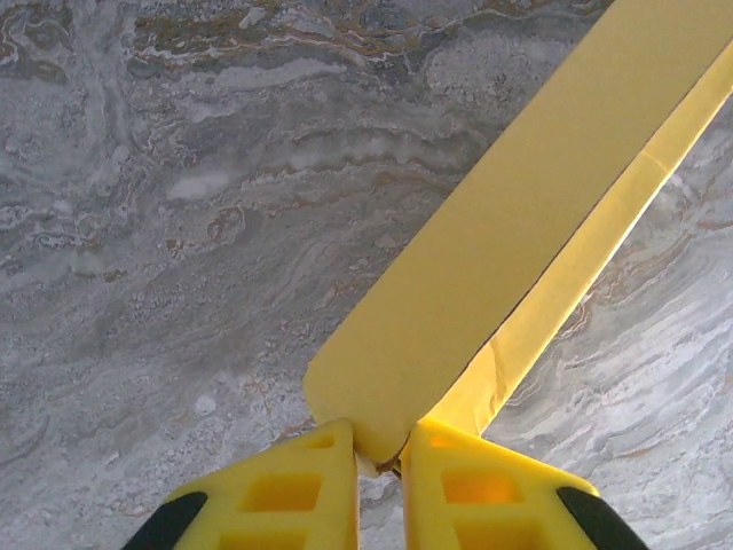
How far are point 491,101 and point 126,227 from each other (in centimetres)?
20.8

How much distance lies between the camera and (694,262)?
0.811ft

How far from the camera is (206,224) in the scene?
0.236 metres

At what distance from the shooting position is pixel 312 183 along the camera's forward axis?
0.240m

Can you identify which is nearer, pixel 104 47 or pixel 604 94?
pixel 604 94

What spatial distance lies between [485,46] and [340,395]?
228mm

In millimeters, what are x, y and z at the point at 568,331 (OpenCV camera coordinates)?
(106, 30, 242)

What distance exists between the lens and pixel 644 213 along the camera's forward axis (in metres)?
0.248

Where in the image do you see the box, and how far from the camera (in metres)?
[504,229], 0.102 metres

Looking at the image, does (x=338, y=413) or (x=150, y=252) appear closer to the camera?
(x=338, y=413)

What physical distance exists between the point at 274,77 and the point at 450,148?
103mm

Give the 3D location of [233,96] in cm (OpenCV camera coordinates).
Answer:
(-7.5, -9.6, 24.1)

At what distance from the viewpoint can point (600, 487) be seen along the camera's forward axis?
0.780 feet

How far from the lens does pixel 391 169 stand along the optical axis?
0.243 m

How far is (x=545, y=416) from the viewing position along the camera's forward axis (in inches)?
9.39

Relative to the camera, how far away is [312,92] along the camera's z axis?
0.797 feet

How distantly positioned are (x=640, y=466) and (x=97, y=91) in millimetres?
354

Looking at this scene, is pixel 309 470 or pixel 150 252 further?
pixel 150 252
